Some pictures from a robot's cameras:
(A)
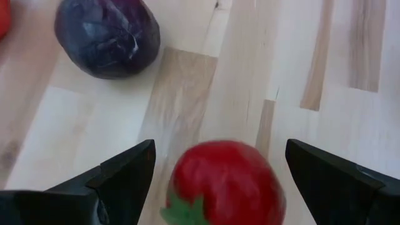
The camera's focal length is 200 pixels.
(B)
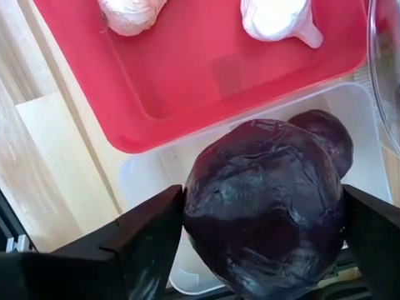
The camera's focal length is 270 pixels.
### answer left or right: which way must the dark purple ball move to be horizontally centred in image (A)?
Right.

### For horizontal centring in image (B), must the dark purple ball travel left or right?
Left.

